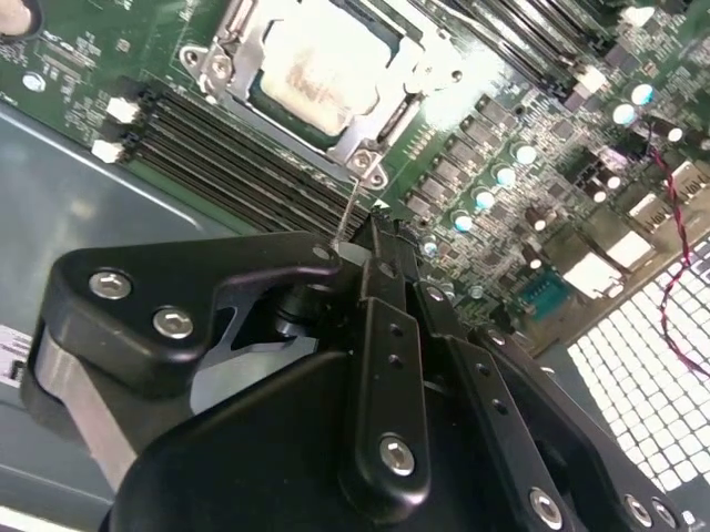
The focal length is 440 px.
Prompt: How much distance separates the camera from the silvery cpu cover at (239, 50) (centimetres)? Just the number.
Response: 17.1

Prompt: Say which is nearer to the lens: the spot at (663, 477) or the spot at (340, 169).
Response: spot at (663, 477)

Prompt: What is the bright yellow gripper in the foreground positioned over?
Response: The gripper is black, not yellow; it's over a circuit board.

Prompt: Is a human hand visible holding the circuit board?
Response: No, no hand is visible.

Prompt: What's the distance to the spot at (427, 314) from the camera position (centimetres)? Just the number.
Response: 11.4

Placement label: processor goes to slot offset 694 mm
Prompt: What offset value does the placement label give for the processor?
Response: The label gives an offset of 694 mm.

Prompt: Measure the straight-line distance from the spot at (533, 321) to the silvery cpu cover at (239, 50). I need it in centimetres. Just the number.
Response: 19.3

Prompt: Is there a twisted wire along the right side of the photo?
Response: Yes, a thin reddish twisted wire runs down the right side.

